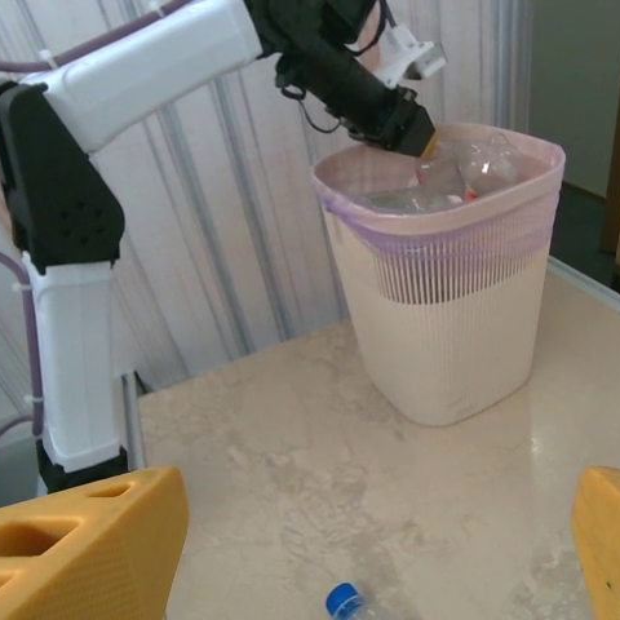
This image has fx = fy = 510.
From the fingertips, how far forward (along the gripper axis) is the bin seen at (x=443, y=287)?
About 39.1 centimeters
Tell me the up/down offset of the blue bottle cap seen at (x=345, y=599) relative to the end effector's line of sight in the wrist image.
35.7 centimeters down
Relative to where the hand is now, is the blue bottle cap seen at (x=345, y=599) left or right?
Left
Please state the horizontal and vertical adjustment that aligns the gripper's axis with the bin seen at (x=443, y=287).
6.2 centimeters to the right, 13.7 centimeters down
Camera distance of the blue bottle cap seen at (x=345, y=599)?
About 44.4 centimeters
